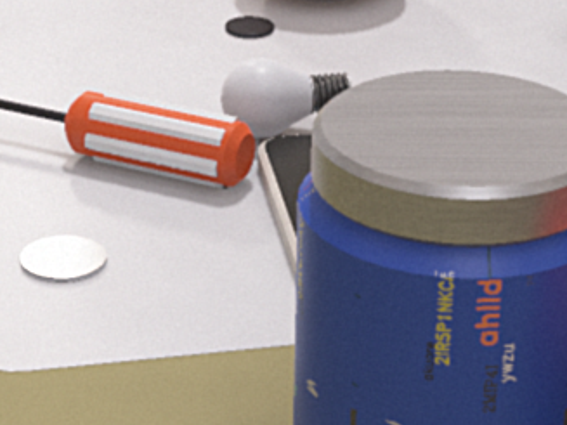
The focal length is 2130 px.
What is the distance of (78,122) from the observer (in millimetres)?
692

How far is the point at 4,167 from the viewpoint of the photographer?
2.287 feet

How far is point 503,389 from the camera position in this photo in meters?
0.484

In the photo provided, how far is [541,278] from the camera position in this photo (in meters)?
0.474

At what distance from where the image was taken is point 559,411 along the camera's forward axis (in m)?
0.495
